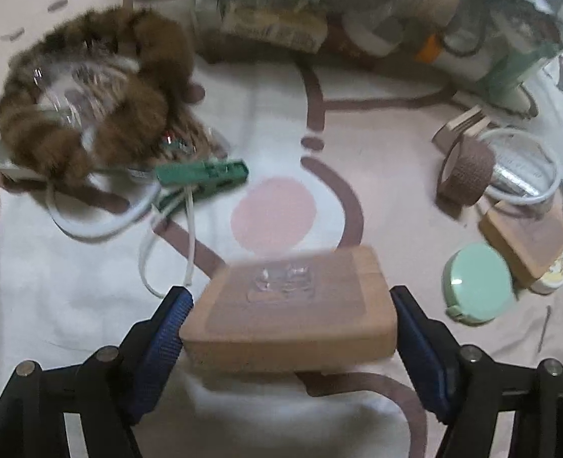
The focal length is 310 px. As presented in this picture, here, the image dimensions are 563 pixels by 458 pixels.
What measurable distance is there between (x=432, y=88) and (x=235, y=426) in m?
0.285

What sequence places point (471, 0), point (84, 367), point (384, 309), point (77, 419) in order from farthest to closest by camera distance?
point (471, 0), point (77, 419), point (384, 309), point (84, 367)

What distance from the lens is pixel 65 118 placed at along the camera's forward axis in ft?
0.473

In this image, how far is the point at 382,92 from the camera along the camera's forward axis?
0.215 meters

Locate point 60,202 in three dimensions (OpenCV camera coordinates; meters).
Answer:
(-0.133, -0.014, 0.152)

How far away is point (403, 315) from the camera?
94mm

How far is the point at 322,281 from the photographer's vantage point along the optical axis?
11.8 cm

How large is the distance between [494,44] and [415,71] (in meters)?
0.079

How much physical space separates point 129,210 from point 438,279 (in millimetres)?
182

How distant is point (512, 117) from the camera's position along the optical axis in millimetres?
240

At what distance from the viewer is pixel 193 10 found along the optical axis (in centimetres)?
17.5

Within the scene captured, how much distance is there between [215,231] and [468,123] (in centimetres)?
19.4

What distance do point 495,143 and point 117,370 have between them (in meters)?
0.274

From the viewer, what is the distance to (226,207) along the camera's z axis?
16.9cm

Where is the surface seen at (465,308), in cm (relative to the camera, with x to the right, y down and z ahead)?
(10.5, 4.7, 15.3)

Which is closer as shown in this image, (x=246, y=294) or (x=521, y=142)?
(x=246, y=294)

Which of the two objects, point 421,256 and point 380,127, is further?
point 380,127

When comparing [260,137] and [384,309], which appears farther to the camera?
[260,137]

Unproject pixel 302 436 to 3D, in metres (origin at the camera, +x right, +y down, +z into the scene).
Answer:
(0.010, 0.106, 0.133)

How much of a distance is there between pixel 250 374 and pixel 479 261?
0.148 meters

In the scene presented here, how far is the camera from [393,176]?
189 millimetres

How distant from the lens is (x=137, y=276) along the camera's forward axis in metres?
0.148

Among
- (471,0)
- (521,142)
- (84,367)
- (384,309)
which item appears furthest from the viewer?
(521,142)
